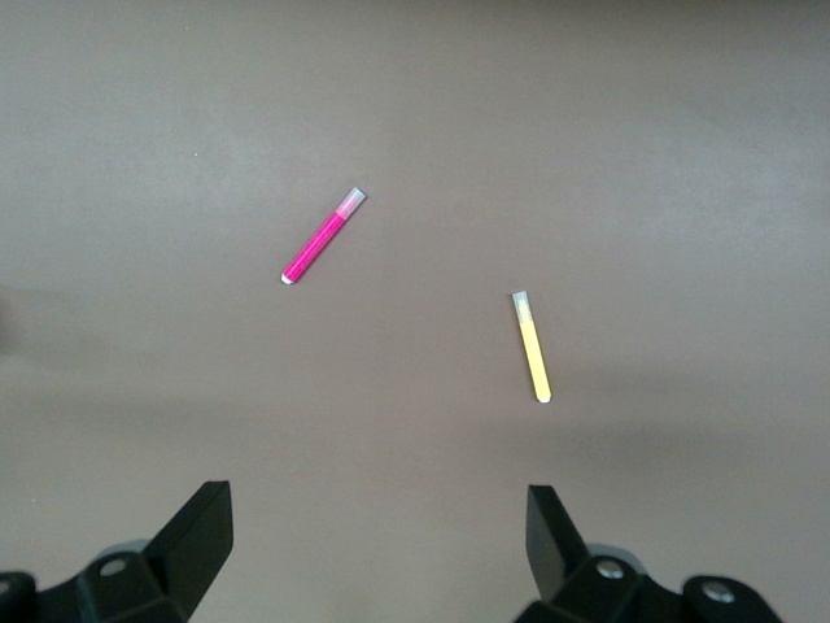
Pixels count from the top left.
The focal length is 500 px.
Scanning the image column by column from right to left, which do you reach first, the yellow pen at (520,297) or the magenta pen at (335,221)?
The yellow pen.
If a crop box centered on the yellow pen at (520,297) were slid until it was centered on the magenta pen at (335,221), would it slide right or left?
Left.
